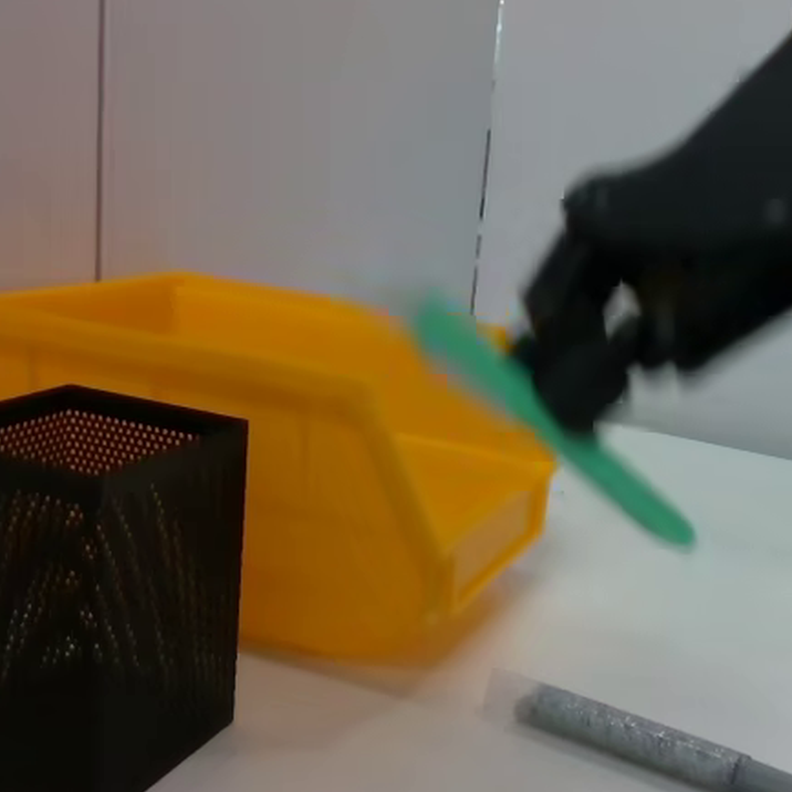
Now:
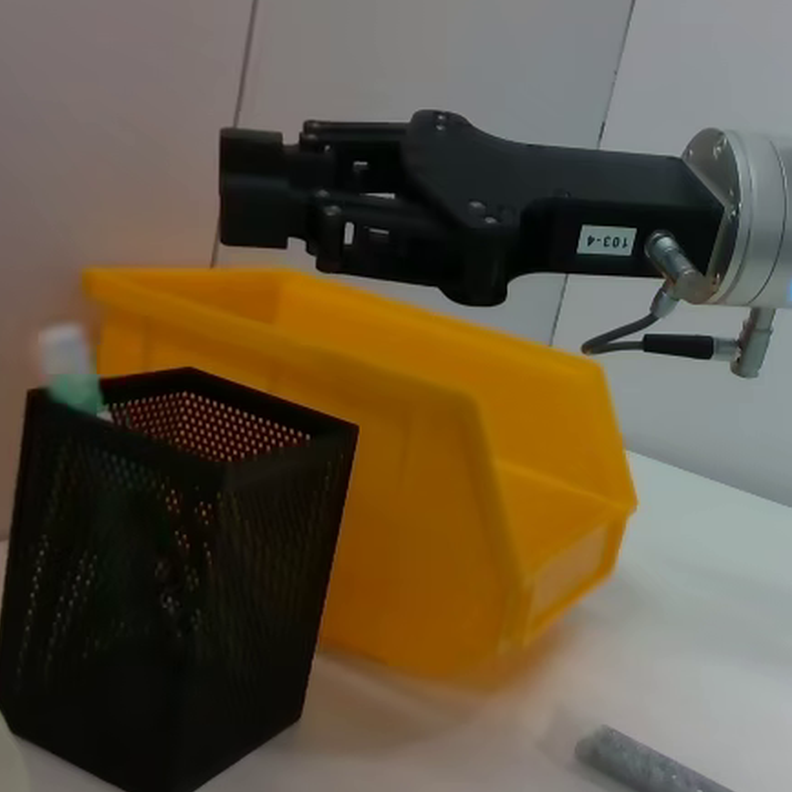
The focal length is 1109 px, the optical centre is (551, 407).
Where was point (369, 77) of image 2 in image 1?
[235, 69]
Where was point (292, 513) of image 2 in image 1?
[187, 516]
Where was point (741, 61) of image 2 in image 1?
[620, 8]
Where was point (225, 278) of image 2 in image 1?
[108, 290]
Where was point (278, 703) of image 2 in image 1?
[207, 707]
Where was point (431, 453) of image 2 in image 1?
[331, 438]
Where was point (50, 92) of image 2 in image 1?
out of view
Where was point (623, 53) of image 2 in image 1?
[502, 15]
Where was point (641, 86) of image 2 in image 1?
[524, 46]
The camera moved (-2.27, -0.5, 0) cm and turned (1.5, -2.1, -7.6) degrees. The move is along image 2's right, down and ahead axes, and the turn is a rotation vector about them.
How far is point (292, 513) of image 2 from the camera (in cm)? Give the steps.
Match in image 1: (187, 516)
Lens distortion: small
Corrected for the turn = (187, 516) rotated by (-1.5, 2.1, 7.6) degrees = (218, 498)
Shift in x = 218 - 292 = -74 px
Pixels from centre = 218 - 551 = -333 px
Depth = (focal length * move right - pixels from centre * move ahead) / shift = (1109 * (-2.27) - (-333) * 0) / (-74) = (-2517.43 - 0) / (-74) = -2517.43 / (-74) = 34.0 cm
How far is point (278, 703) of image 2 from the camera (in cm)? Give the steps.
Match in image 1: (207, 707)
Lens distortion: small
Corrected for the turn = (207, 707) rotated by (-1.5, 2.1, 7.6) degrees = (211, 689)
Shift in x = 211 - 278 = -67 px
Pixels from centre = 211 - 551 = -340 px
Depth = (focal length * move right - pixels from centre * move ahead) / shift = (1109 * (-2.27) - (-340) * 0) / (-67) = (-2517.43 - 0) / (-67) = -2517.43 / (-67) = 37.6 cm
